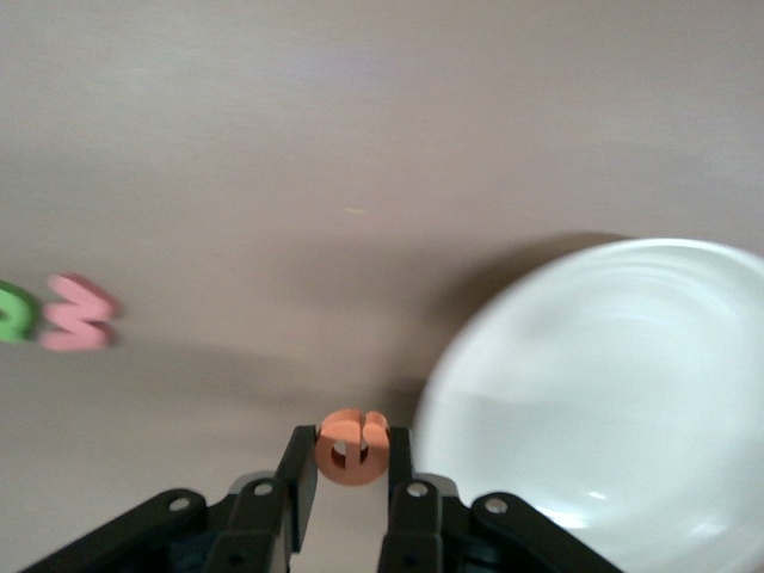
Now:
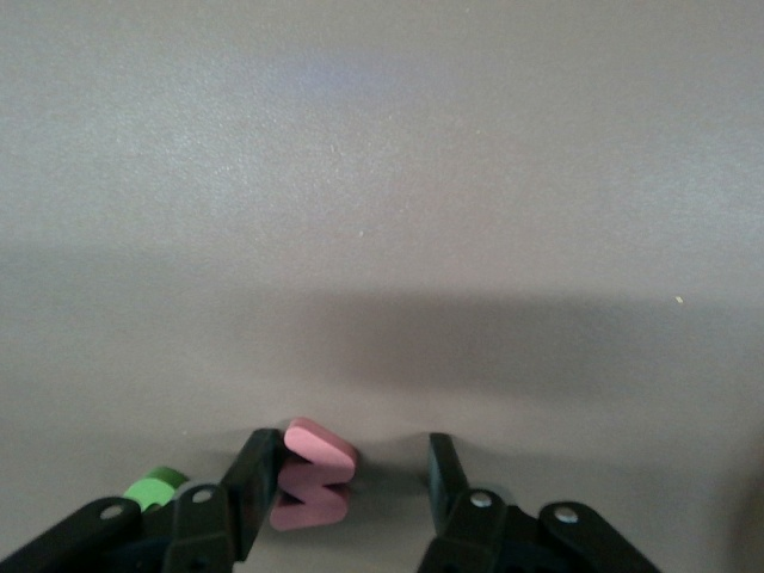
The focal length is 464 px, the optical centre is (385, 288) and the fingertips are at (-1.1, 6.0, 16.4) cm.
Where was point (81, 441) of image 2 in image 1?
out of view
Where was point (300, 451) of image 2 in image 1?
[66, 295]
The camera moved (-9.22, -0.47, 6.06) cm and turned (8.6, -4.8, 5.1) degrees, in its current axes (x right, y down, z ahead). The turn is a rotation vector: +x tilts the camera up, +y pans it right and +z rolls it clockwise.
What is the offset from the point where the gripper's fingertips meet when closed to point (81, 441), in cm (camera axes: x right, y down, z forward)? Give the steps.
Same point in image 1: out of view, so can't triangulate
Depth ~ 15.5 cm
Right of the camera ~ -10.3 cm
Down from the camera ~ 5.2 cm
Offset = (right, down, depth) - fingertips = (-10.3, 5.2, 15.5) - (-1.1, 6.0, 16.4) = (-9.2, -0.8, -0.9) cm
Between the fingers? no
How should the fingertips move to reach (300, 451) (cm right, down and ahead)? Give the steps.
Same point in image 1: (66, 295)
Lens distortion: small
Without the rotation = (66, 295) rotated by (-8.6, 4.8, -5.1) degrees = (120, 389)
Disparity in x = 120 - 300 = -180 px
Pixels from centre = 120 - 385 = -265 px
Depth = (focal length * move right - pixels from centre * move ahead) / disparity = (464 * (-9.22) - (-265) * 6.06) / (-180) = (-4278.08 - (-1605.9)) / (-180) = -2672.18 / (-180) = 14.8 cm
Right of the camera = (x - centre x) * depth / focal length = (300 - 385) * 14.8 / 464 = -2.7 cm
Down from the camera = (y - centre y) * depth / focal length = (451 - 288) * 14.8 / 464 = 5.2 cm
Offset = (right, down, depth) - fingertips = (-2.7, 5.2, 14.8) - (-1.1, 6.0, 16.4) = (-1.6, -0.8, -1.6) cm
Between the fingers? yes
